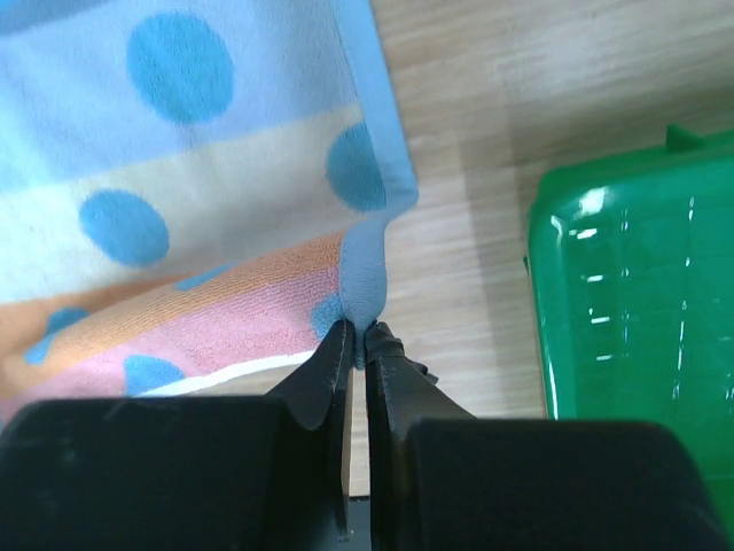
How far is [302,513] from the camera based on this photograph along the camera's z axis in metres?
0.050

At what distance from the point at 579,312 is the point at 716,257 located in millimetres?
54

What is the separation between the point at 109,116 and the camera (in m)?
0.204

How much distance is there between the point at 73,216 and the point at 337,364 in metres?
0.204

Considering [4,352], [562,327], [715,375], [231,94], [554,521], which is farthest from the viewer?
[4,352]

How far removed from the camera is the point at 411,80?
0.184 metres

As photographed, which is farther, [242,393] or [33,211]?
[242,393]

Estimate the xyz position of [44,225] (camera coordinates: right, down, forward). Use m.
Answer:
(-0.174, -0.026, 0.238)

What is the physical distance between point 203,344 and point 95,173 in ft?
0.333

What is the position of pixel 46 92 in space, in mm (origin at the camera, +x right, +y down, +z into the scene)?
(-146, -83, 202)

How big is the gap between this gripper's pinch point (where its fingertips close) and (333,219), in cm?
8.4

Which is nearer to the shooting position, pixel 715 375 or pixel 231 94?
pixel 231 94

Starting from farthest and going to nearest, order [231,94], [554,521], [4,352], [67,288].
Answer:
[4,352] > [67,288] > [231,94] > [554,521]

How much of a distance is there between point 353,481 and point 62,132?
0.212m

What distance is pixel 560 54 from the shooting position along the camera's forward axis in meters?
0.173

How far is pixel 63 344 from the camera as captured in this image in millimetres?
241

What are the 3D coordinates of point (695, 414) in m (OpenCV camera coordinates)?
(0.172, 0.073, 0.233)

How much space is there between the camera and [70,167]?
0.219 metres

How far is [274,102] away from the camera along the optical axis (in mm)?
194

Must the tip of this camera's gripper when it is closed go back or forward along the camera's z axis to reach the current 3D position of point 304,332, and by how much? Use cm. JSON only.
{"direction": "forward", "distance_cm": 3.8}

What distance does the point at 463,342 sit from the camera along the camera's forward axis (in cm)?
24.8

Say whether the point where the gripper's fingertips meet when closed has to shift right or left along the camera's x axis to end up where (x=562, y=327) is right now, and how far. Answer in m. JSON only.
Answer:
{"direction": "right", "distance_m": 0.073}

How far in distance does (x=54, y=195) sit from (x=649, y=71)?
0.915 ft

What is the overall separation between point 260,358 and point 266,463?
0.177m

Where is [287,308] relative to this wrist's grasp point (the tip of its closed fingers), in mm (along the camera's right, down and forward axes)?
(-31, -4, 35)

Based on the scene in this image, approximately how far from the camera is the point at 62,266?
25.0cm

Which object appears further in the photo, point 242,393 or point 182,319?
point 242,393
